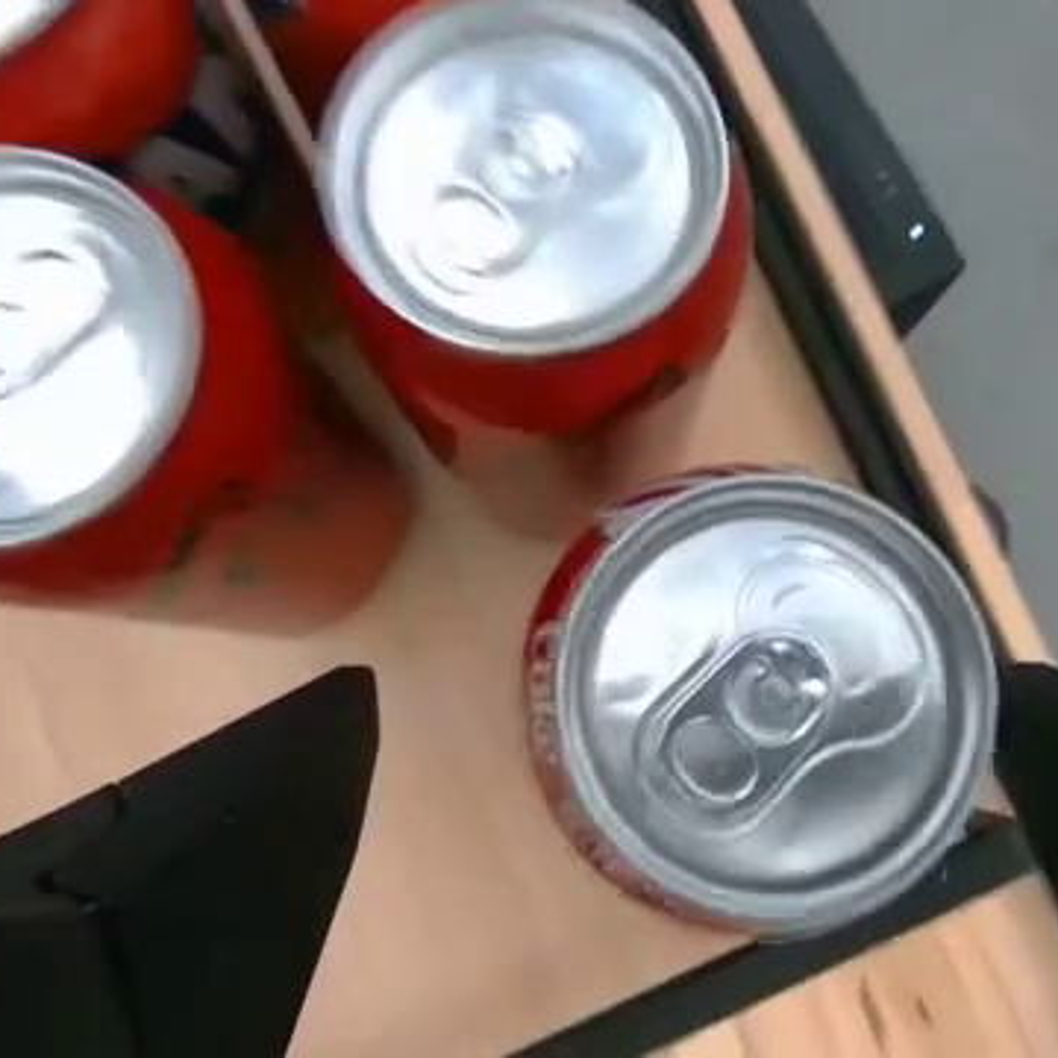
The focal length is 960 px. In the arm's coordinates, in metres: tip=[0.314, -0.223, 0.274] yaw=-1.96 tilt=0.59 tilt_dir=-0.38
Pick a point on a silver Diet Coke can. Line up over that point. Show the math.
Silver Diet Coke can: at (765, 665)
Spot straight below the gripper: (699, 701)
Error right in the picture ≈ 0.009 m
Error up in the picture ≈ 0.005 m
Picture right, in the arm's axes = (cos(yaw), sin(yaw)) = (cos(-1.96), sin(-1.96)) = (-0.379, -0.925)
Picture up, in the arm's axes = (-sin(yaw), cos(yaw)) = (0.925, -0.379)
Move = error right · picture right + error up · picture up = 0.009 · (-0.379, -0.925) + 0.005 · (0.925, -0.379) = (0.001, -0.010) m
Goal = tip + move = (0.314, -0.223) + (0.001, -0.010) = (0.315, -0.233) m
Length of the move = √(0.001² + (-0.010)²) = 0.010 m
Lined up before the move (within 0.02 m)? 0.010 < 0.02, so yes
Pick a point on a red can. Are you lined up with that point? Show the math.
Red can: at (45, 409)
Spot straight below the gripper: (699, 701)
Error right in the picture ≈ -0.084 m
Error up in the picture ≈ 0.037 m
Picture right, in the arm's axes = (cos(yaw), sin(yaw)) = (cos(-1.96), sin(-1.96)) = (-0.379, -0.925)
Picture up, in the arm's axes = (-sin(yaw), cos(yaw)) = (0.925, -0.379)
Move = error right · picture right + error up · picture up = -0.084 · (-0.379, -0.925) + 0.037 · (0.925, -0.379) = (0.066, 0.064) m
Goal = tip + move = (0.314, -0.223) + (0.066, 0.064) = (0.380, -0.159) m
Length of the move = √(0.066² + 0.064²) = 0.092 m
Lined up (within 0.02 m)? 0.092 ≥ 0.02, so no
